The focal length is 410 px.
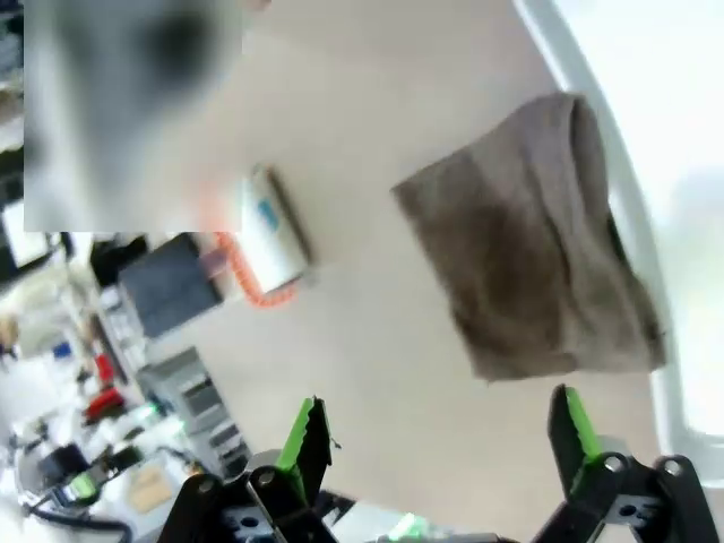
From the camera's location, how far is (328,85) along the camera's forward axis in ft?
0.983

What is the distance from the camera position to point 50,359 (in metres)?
4.230

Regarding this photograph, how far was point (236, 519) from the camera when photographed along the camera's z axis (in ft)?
0.303

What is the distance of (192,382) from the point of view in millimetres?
1967

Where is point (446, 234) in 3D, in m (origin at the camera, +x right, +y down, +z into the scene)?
(0.060, -0.033, 0.268)

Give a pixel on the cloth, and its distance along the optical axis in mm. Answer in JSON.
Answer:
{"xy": [533, 284], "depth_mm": 231}

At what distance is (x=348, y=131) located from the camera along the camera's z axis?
0.999 feet

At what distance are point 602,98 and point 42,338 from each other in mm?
5799

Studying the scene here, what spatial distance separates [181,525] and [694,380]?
10.40 inches

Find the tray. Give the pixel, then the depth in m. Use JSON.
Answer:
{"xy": [679, 170], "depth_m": 0.160}

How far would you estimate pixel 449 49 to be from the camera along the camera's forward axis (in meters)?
0.224

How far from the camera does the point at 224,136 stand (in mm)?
422

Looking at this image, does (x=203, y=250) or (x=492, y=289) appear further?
(x=203, y=250)

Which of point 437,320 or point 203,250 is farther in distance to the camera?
point 203,250

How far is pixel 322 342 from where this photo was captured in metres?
0.437

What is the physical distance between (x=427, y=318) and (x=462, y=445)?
12.8 centimetres

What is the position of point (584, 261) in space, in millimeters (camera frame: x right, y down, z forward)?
(122, -12, 198)

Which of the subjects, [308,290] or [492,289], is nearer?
[492,289]

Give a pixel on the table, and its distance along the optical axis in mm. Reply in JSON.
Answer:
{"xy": [373, 123], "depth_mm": 286}

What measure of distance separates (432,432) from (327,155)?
268 millimetres
